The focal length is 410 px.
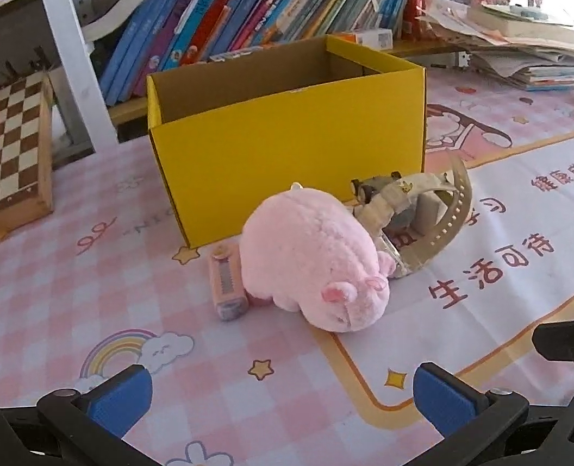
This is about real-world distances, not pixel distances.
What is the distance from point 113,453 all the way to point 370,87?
12.47 inches

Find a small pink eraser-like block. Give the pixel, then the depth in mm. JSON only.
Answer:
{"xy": [227, 283], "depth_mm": 290}

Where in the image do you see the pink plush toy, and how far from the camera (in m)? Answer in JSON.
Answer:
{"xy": [316, 264], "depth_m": 0.230}

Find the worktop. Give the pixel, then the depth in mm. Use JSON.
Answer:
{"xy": [27, 308], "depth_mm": 319}

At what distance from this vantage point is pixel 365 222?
0.881 feet

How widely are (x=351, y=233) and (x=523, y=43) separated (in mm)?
558

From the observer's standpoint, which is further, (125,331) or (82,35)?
(82,35)

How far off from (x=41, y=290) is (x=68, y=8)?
1.323ft

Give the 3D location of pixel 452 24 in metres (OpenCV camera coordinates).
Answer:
(0.293, -0.378, 0.614)

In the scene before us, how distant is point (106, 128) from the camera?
0.577m

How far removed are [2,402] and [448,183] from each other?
1.221 ft

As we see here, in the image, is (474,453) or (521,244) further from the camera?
(521,244)

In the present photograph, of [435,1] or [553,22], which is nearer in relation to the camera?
[553,22]

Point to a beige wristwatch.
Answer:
[413,215]

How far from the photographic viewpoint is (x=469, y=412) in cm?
9.0

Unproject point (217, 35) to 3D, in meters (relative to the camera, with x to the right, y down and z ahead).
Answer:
(-0.118, -0.343, 0.635)

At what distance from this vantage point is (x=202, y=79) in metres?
0.466

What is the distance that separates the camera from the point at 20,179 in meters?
0.426

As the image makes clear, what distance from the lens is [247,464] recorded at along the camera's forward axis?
19.4 centimetres

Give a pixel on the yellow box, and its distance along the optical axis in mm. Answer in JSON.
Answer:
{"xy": [288, 156], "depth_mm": 329}

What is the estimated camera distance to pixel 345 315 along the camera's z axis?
0.228 m

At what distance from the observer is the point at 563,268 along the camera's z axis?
10.76 inches
